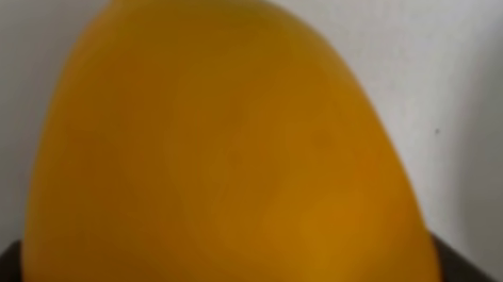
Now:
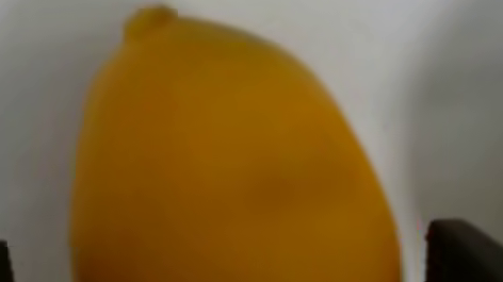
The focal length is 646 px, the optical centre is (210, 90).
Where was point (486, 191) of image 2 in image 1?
out of view
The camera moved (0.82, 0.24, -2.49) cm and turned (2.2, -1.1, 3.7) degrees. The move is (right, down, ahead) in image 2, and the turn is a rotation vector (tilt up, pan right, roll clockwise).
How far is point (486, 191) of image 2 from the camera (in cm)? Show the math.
Match in image 1: out of view, so can't triangulate
Estimated depth ≈ 14.7 cm
